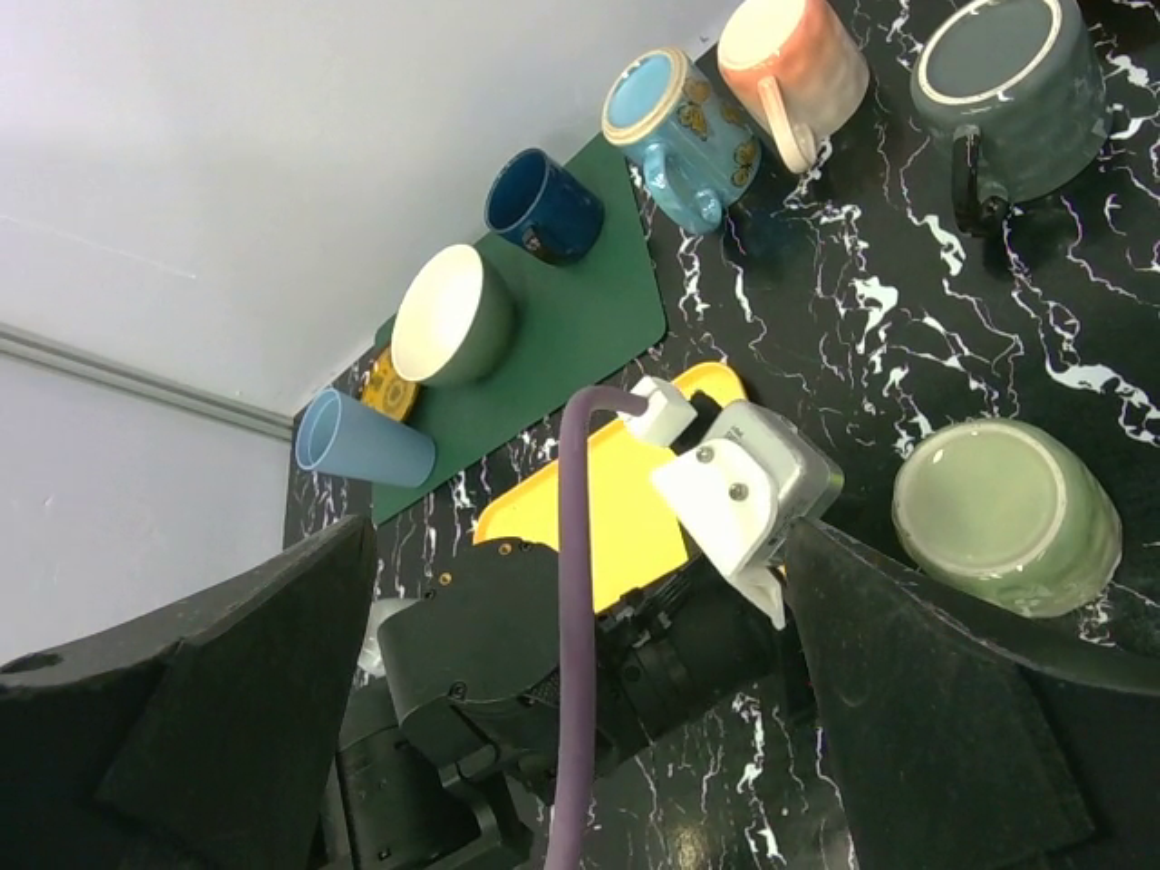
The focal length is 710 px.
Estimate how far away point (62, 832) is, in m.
0.064
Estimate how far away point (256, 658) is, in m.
0.096
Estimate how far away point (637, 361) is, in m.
0.622
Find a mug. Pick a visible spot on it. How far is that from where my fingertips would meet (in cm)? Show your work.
Where the fingertips would meet: at (578, 535), depth: about 14.9 cm
Mug: at (1008, 515), depth: about 30.9 cm
Ahead = object depth - fingertip depth = 30.9 - 14.9 = 16.0 cm
Right of the fingertips: about 18.7 cm
Down from the fingertips: about 1.3 cm
Total distance = sqrt(ahead^2 + right^2 + down^2) = sqrt(16.0^2 + 18.7^2 + 1.3^2) = 24.6 cm
